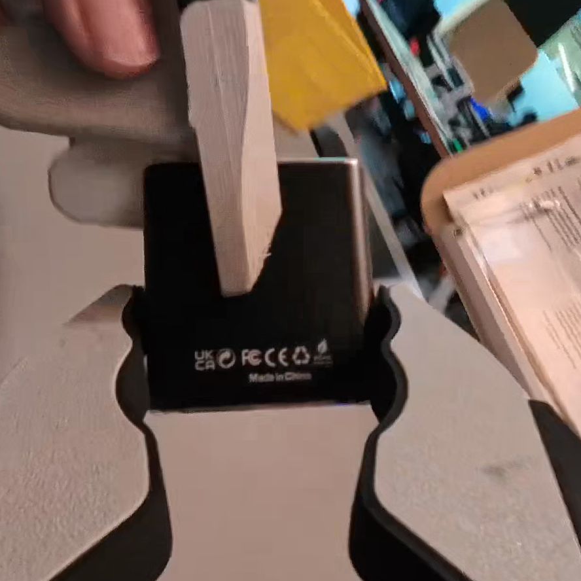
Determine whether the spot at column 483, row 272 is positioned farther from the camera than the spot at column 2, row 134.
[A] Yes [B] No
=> A
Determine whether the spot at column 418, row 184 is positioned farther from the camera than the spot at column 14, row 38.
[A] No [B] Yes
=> B
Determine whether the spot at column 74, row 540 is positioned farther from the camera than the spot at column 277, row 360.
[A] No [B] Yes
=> A
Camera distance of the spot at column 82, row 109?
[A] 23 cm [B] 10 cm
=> B
